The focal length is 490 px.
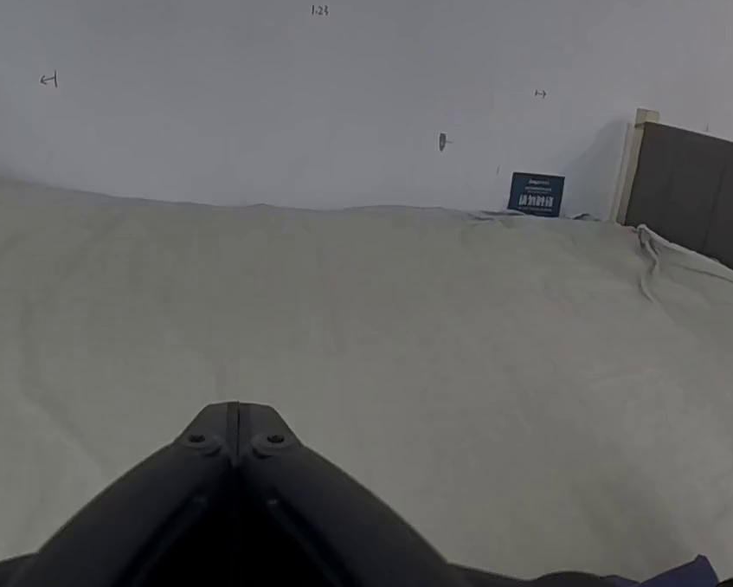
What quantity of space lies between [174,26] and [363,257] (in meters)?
0.68

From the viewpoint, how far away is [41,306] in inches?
20.28

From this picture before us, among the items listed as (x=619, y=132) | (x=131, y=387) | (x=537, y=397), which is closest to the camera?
(x=131, y=387)

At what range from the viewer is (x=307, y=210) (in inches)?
42.39

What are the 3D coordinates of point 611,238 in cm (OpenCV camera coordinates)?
(60.6, -10.6, 113.0)

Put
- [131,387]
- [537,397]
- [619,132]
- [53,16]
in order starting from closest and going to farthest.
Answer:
[131,387] → [537,397] → [53,16] → [619,132]

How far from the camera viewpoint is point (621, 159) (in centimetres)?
133.2

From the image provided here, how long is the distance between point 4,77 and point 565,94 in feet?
4.83

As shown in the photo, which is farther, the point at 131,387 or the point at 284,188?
the point at 284,188

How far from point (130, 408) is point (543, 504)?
38.5cm

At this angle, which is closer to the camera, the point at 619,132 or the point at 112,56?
the point at 112,56

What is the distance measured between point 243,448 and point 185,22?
1115mm

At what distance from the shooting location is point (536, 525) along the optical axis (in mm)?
391

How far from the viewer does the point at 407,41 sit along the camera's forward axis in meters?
1.07

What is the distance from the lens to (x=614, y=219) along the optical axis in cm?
137.1

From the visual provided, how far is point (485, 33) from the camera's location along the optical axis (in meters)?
1.10

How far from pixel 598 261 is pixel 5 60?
1.44 m

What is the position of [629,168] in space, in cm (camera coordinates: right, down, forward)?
(77.7, -31.4, 128.8)

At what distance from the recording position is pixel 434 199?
1261mm

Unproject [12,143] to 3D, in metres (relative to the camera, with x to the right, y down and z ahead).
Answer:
(-0.863, -0.347, 0.943)

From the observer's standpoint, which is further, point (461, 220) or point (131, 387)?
point (461, 220)

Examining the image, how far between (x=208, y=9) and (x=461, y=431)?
3.256 feet

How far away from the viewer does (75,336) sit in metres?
0.49
